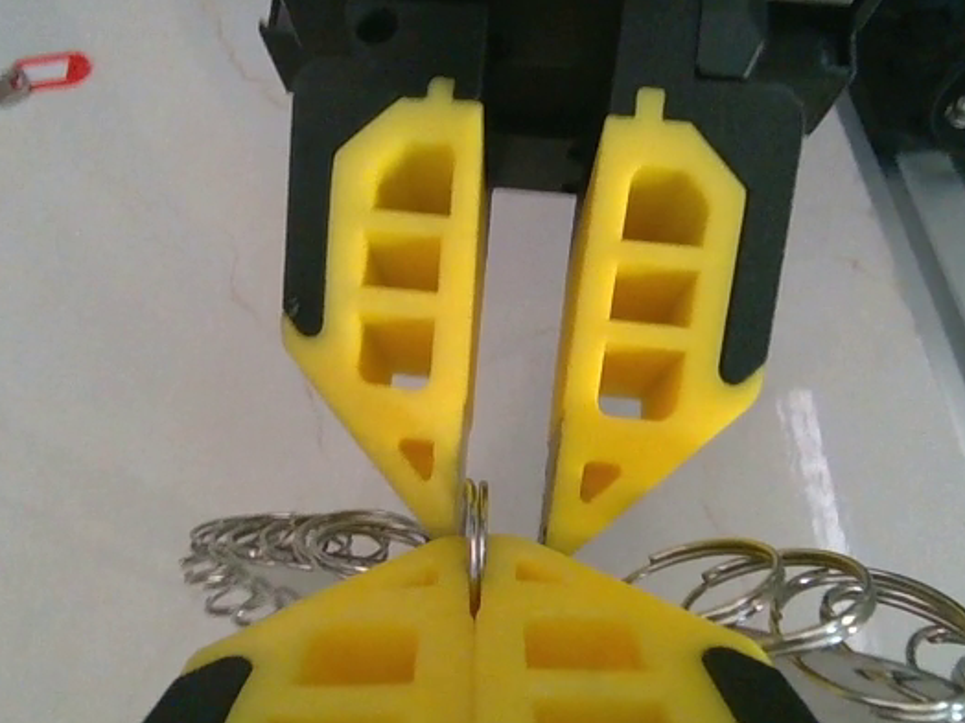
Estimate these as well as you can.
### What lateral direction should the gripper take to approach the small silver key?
Left.

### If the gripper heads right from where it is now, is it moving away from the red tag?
Yes.

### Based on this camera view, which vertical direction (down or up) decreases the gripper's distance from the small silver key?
Up.

